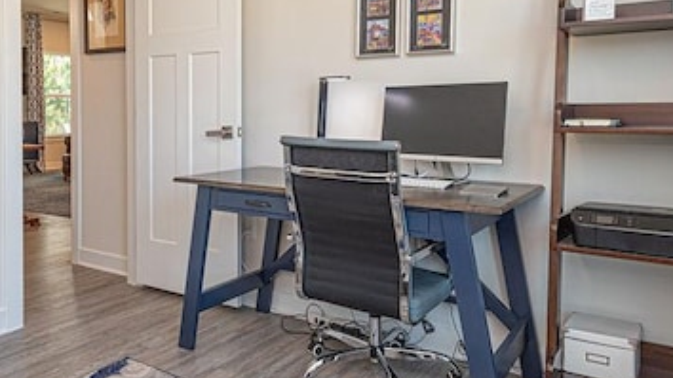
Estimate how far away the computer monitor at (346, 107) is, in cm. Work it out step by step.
Endpoints: (317, 107), (383, 107)
Actual size ≈ 30.5 cm
Size in pixels = 383 - 317 = 66 px
Focal length ≈ 580 px
Distance = focal length × actual size / size in pixels = 580 × 30.5 / 66 = 268.0 cm
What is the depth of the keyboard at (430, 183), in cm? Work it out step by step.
Endpoints: (400, 179), (458, 184)
Actual size ≈ 23.6 cm
Size in pixels = √((458 - 400)² + (184 - 179)²) = 58 px
Distance = focal length × actual size / size in pixels = 580 × 23.6 / 58 = 236.0 cm
